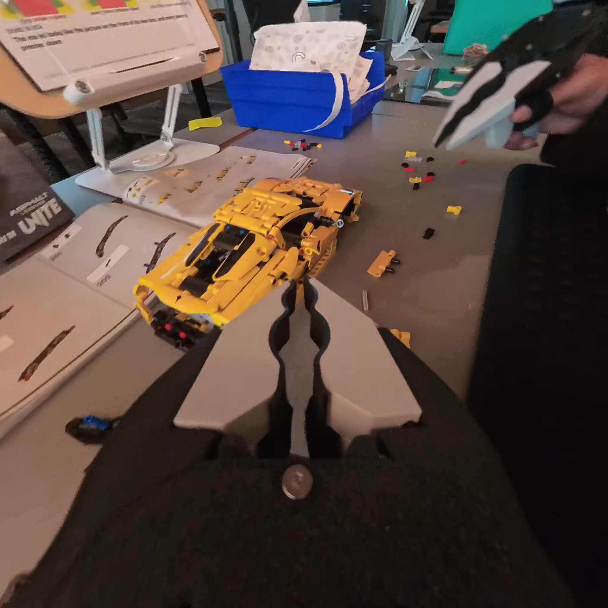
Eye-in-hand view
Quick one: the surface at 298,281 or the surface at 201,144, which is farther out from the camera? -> the surface at 201,144
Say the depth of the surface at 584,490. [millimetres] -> 133 mm
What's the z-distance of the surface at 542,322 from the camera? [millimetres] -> 198 mm
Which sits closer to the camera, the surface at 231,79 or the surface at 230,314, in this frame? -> the surface at 230,314
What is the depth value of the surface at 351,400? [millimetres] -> 69 mm
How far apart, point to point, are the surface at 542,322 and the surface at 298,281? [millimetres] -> 199 mm
